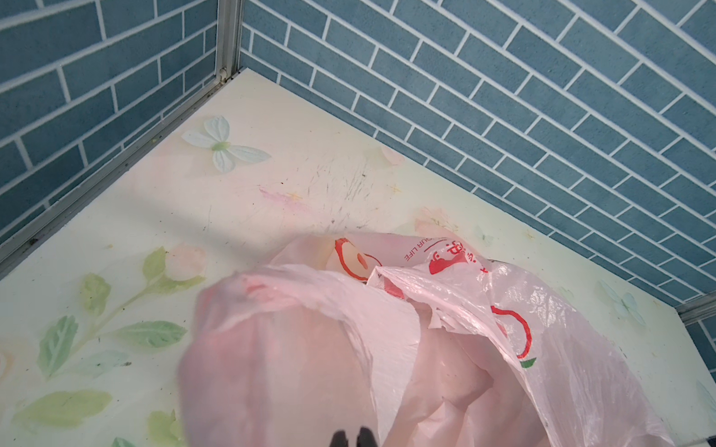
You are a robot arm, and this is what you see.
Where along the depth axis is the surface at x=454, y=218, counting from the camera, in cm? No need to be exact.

Estimated at 60 centimeters.

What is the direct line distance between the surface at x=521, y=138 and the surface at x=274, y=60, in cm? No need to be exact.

It comes to 50 centimeters.

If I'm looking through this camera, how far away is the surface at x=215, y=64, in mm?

The camera is 617 millimeters from the surface at x=215, y=64.

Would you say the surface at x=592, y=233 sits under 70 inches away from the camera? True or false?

true

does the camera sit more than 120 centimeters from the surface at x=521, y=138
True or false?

false

